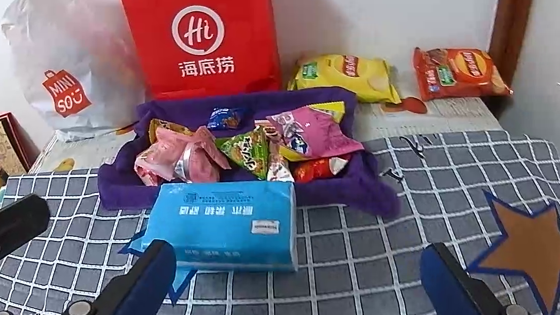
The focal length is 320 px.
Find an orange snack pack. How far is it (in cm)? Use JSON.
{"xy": [447, 72], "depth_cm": 52.8}
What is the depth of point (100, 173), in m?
0.38
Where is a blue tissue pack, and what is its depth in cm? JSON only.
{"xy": [233, 225], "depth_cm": 29.6}
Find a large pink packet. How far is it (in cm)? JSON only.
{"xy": [307, 130], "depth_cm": 38.3}
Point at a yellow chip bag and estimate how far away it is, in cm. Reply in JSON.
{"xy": [364, 76], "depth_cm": 52.9}
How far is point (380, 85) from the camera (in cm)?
52.1
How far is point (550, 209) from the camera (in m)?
0.33
